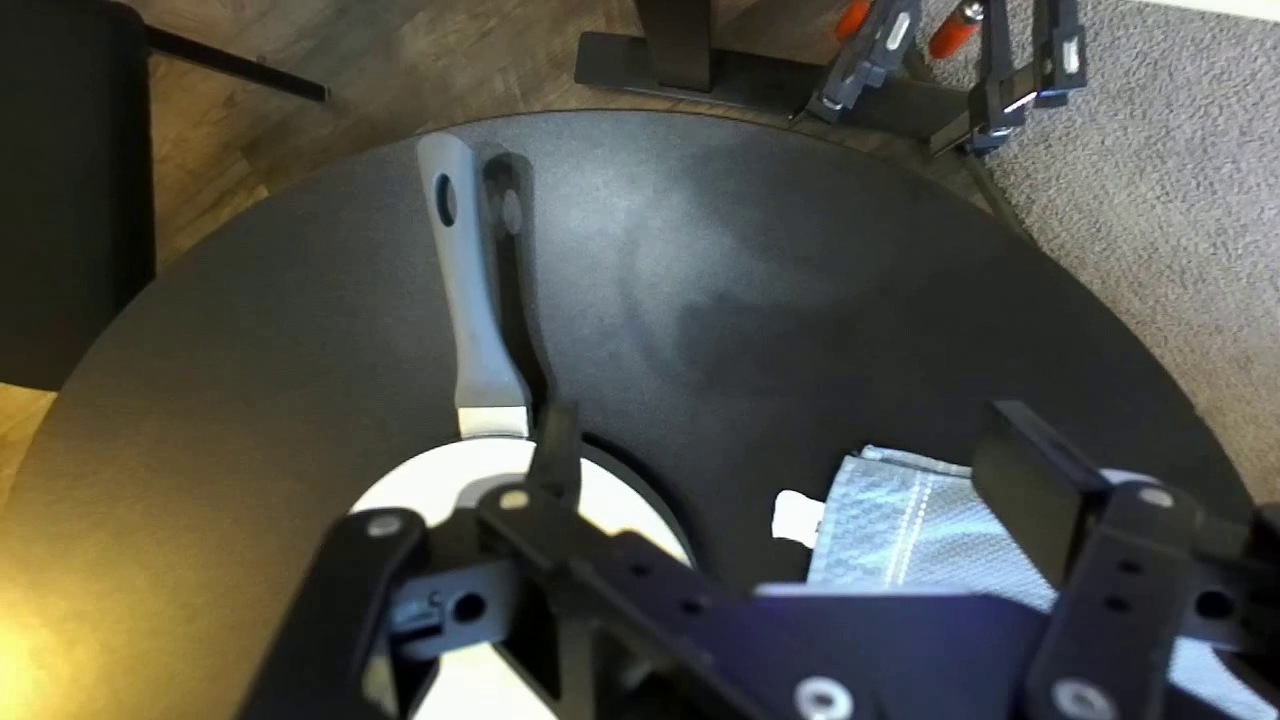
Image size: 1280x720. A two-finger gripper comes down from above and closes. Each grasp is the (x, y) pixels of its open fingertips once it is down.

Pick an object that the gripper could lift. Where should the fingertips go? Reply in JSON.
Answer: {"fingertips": [[450, 339], [545, 366]]}

